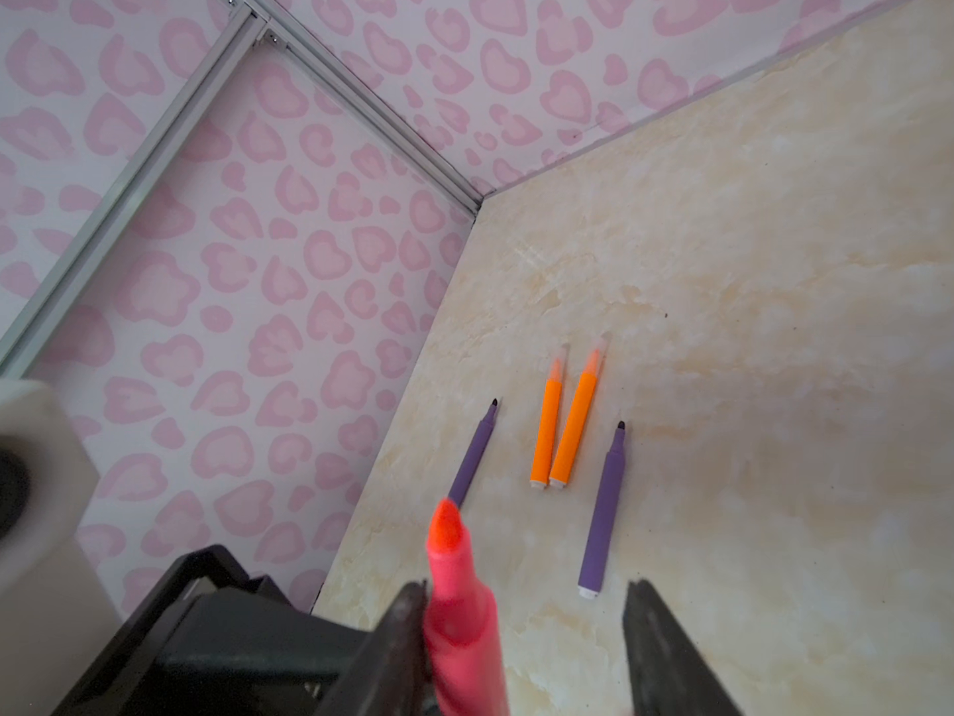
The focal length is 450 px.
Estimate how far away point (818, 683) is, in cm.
21.8
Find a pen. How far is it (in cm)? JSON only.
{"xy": [460, 600], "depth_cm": 8.2}
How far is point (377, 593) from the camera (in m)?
0.505
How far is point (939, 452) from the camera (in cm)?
22.3
